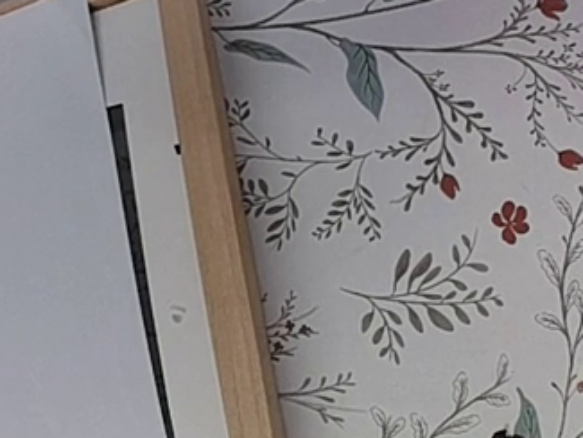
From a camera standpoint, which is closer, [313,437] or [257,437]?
[257,437]

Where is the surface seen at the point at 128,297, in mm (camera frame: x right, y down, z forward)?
(-69, 34, 252)

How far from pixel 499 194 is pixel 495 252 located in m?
0.03

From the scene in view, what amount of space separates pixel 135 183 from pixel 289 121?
0.07 meters

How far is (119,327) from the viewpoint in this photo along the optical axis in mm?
252

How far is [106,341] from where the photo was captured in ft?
0.83

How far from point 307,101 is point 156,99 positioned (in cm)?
6.7

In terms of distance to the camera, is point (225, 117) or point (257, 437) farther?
point (225, 117)

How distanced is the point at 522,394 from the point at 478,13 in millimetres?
170

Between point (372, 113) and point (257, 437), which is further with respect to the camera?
point (372, 113)

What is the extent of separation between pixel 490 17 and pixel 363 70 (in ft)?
0.22

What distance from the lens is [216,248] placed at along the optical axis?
0.802 feet

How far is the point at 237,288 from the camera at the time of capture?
24.0 centimetres

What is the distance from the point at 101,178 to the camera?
0.26 meters

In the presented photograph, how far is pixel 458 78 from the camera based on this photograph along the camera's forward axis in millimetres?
262

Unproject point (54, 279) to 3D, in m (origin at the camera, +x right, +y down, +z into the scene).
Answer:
(-0.105, 0.028, 0.258)

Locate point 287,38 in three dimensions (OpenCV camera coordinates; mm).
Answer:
(-1, -83, 275)

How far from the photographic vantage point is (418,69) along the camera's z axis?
26.5 centimetres

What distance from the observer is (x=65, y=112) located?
0.27 meters

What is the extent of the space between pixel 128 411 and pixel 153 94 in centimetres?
13.8

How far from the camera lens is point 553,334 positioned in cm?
24.4
